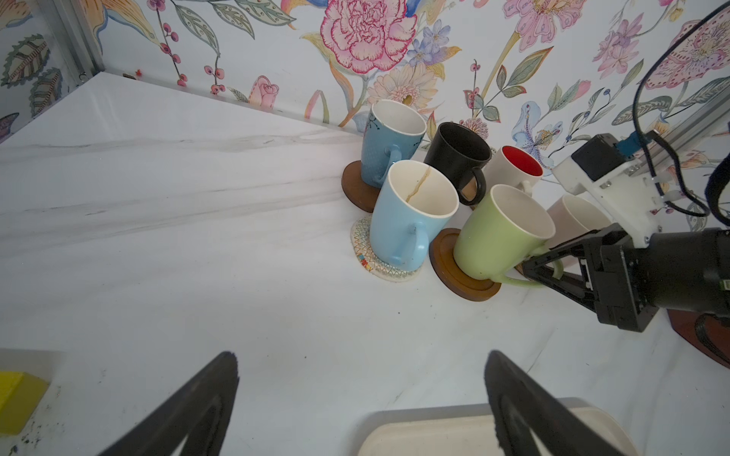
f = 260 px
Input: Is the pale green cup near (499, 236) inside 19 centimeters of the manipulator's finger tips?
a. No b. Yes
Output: a
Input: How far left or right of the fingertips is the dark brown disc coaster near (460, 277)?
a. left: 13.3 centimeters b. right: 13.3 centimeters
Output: b
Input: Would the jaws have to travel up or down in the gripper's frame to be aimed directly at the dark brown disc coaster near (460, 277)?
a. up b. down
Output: b
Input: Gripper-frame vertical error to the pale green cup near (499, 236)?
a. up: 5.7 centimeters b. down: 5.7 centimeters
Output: b
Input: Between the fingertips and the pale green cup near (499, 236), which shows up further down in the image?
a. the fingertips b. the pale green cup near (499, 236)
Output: a
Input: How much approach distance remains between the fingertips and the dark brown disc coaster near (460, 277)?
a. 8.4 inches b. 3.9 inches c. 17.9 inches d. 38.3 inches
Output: a
